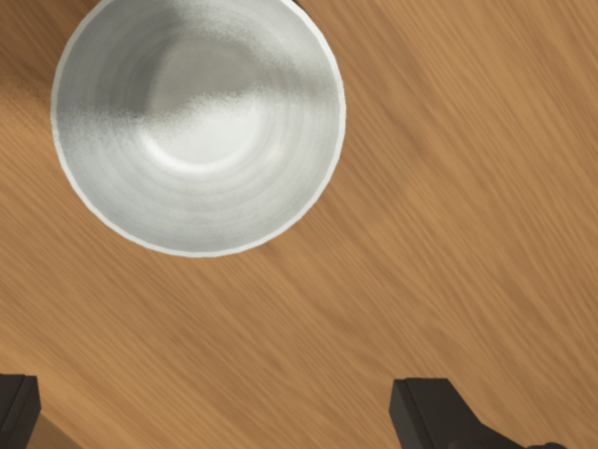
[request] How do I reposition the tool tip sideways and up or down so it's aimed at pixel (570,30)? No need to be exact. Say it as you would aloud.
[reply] right twenty centimetres; up five centimetres
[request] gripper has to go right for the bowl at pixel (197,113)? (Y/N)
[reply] N
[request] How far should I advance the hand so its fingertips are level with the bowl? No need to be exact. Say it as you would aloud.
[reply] twenty-four centimetres
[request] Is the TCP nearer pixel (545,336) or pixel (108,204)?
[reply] pixel (108,204)
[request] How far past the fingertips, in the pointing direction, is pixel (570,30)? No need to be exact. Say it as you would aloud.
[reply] twenty-five centimetres
